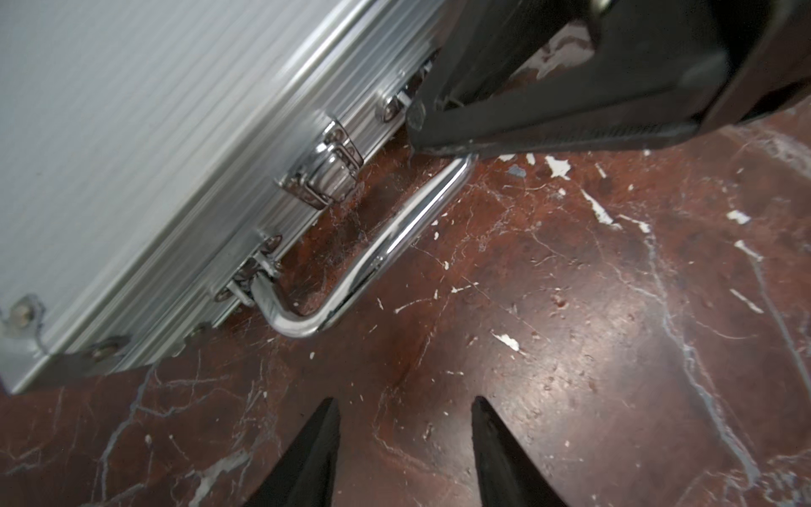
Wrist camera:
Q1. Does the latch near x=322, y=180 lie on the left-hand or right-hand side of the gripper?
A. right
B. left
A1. B

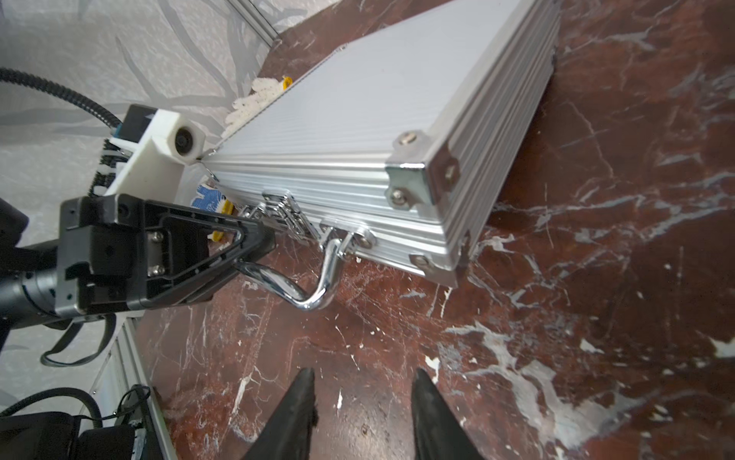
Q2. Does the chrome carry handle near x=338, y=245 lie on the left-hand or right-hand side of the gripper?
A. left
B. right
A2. A

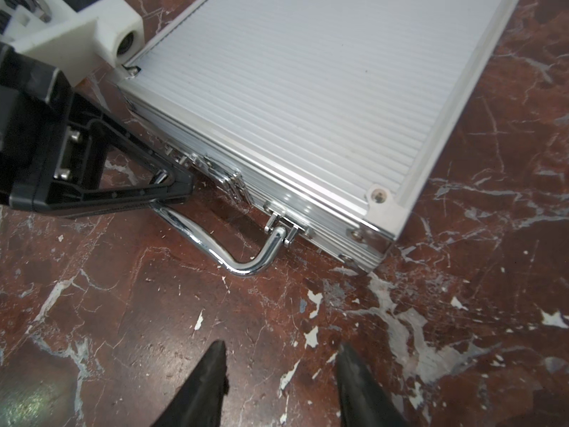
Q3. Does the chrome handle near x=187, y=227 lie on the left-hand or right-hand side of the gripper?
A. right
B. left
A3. B

